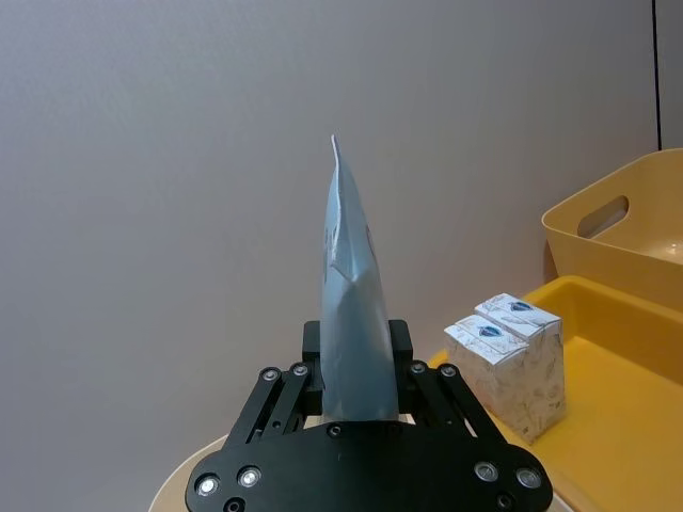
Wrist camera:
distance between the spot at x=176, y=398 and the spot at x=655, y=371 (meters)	0.42
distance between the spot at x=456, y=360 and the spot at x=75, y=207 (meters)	0.31
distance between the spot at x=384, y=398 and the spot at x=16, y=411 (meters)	0.34
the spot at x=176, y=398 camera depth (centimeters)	37
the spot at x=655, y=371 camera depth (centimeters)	36
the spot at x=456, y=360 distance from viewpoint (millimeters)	337
